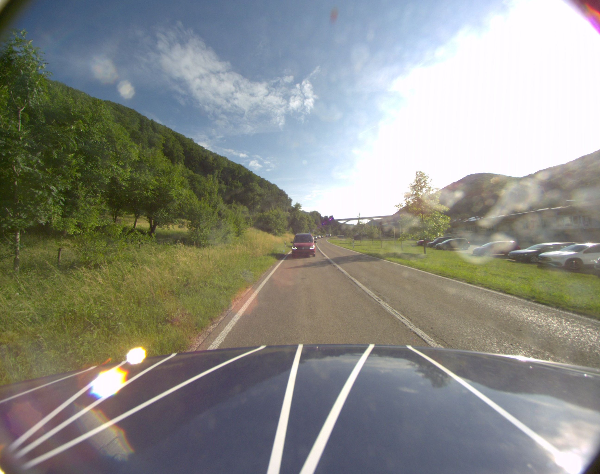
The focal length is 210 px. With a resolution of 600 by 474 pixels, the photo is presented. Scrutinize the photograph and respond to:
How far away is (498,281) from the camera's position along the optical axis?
7.45m

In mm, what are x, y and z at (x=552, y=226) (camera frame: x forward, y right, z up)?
(31367, 37372, 1994)

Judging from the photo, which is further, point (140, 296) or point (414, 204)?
point (414, 204)

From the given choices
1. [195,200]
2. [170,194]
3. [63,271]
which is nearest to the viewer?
[63,271]

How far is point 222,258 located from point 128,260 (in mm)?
3827

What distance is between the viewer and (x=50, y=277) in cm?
571

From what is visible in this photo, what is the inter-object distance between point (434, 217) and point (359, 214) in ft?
104

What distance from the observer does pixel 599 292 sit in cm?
651

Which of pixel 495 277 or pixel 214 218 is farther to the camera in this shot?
pixel 214 218

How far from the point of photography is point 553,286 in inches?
288

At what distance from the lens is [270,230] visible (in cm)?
4355

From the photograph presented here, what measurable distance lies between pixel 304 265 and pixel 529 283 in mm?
9103

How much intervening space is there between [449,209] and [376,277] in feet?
51.1

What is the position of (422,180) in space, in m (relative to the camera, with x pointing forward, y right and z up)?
(20.34, 11.70, 5.65)

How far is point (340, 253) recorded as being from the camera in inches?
717

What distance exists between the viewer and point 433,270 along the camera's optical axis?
30.2 ft

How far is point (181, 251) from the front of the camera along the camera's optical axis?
10.9 meters

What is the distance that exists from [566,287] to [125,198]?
20.3 metres

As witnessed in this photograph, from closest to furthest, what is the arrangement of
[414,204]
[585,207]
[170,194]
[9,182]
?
[9,182] < [170,194] < [414,204] < [585,207]

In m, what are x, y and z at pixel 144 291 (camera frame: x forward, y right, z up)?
(5.00, -3.73, -1.24)

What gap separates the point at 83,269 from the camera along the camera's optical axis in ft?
22.1

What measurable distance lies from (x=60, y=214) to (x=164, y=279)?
754cm
